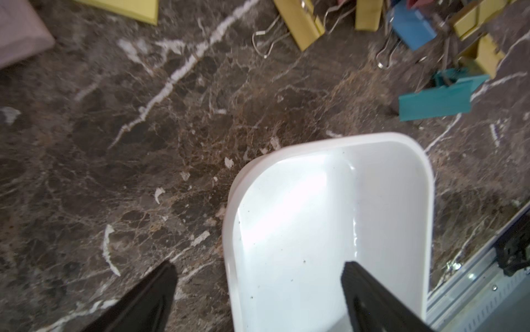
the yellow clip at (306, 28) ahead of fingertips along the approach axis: 12.0 cm
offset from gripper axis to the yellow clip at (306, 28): Right by 3.9 cm, up by 11.3 cm
